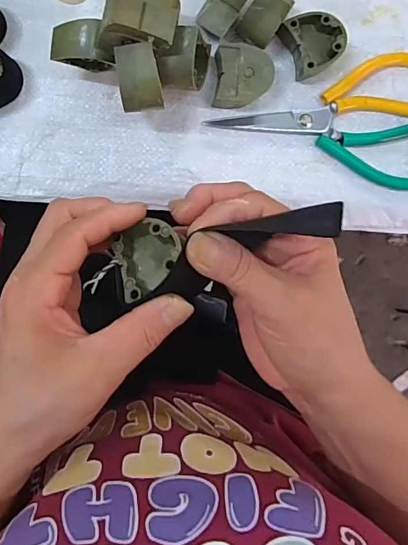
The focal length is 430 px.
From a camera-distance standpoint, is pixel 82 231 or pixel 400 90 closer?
pixel 82 231

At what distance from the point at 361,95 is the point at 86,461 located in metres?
0.318

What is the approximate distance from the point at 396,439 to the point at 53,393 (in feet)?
0.587

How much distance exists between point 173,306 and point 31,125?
195mm

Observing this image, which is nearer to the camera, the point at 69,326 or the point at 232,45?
the point at 69,326

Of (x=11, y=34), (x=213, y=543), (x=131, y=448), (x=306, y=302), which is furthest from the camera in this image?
(x=11, y=34)

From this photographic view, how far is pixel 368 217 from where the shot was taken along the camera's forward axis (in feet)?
1.210

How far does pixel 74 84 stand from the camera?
313 mm

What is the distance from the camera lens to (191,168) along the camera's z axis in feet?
1.098

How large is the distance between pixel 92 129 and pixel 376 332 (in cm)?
96.7

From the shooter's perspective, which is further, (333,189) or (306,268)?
(333,189)

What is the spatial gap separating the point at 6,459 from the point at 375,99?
0.341m

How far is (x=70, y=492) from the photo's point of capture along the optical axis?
0.228m

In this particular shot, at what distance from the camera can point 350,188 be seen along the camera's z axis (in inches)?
14.09

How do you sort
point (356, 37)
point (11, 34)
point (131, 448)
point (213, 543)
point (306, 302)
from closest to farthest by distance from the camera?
point (213, 543) < point (306, 302) < point (131, 448) < point (11, 34) < point (356, 37)

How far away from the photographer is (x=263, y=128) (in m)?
0.339

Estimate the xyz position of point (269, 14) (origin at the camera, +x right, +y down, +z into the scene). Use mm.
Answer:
(49, -187, 291)

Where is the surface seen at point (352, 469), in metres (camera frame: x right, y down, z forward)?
(0.074, 0.097, 0.294)

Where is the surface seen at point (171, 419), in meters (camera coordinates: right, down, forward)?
(-0.023, 0.080, 0.293)

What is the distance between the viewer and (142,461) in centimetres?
25.0

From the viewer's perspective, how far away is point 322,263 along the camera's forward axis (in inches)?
9.98

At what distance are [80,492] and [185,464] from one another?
0.174 ft

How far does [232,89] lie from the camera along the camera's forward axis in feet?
1.032
